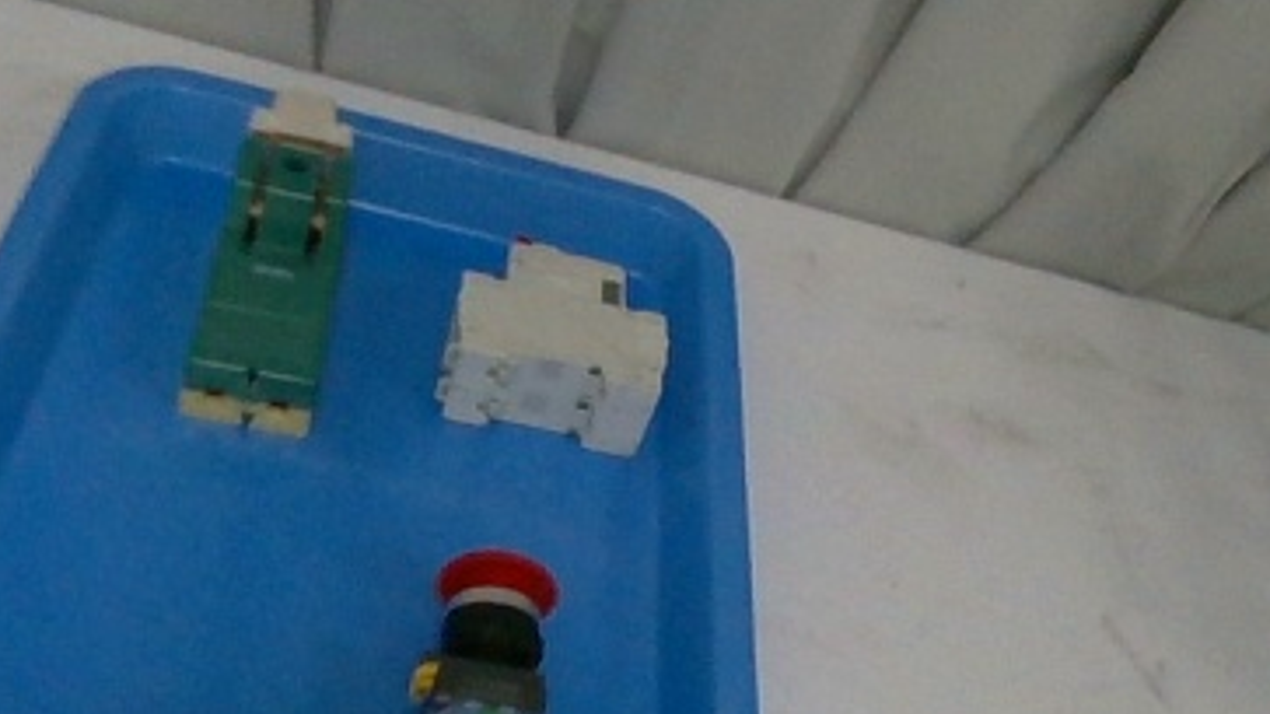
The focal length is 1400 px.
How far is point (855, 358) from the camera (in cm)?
60.5
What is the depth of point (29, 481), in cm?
44.3
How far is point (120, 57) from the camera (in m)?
0.596
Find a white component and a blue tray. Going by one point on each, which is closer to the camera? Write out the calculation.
White component: at (554, 355), depth: about 49.3 cm
Blue tray: at (89, 586), depth: about 42.4 cm
Compare the depths: 42.4 < 49.3
Answer: blue tray
